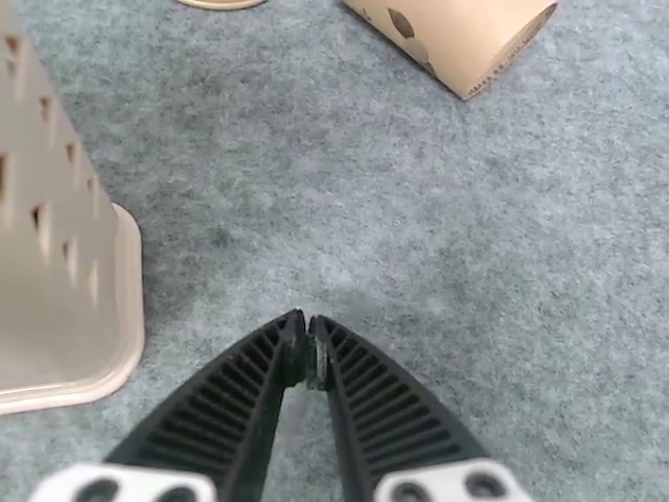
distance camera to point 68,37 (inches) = 8.3
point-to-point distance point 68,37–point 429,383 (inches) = 8.3
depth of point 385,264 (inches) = 7.4
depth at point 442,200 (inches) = 8.0
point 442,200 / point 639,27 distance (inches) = 7.1
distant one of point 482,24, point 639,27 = point 639,27
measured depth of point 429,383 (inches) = 6.8
